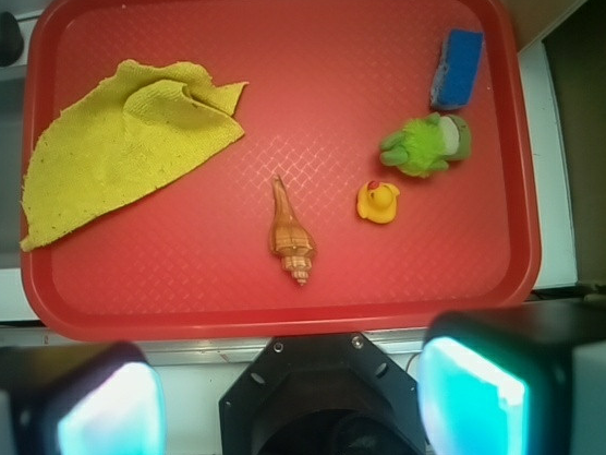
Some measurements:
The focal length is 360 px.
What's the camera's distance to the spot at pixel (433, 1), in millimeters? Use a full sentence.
The spot at pixel (433, 1) appears at a camera distance of 317 mm.

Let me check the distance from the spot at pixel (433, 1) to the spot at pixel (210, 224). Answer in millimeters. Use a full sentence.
The vector from the spot at pixel (433, 1) to the spot at pixel (210, 224) has a length of 278 mm.

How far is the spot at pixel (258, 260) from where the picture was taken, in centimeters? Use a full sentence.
The distance between the lens and the spot at pixel (258, 260) is 28.5 cm.

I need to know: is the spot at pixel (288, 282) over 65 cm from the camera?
No.

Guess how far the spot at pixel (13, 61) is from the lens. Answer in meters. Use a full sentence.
Seen from the camera, the spot at pixel (13, 61) lies at a depth of 0.295 m.

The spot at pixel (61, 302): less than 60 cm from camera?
Yes.

